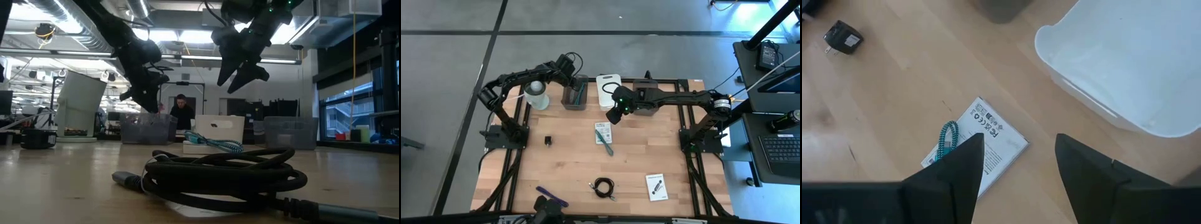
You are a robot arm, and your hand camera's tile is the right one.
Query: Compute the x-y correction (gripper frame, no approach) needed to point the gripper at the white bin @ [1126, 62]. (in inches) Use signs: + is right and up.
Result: [5.1, 1.1]
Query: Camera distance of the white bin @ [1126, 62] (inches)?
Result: 8.8
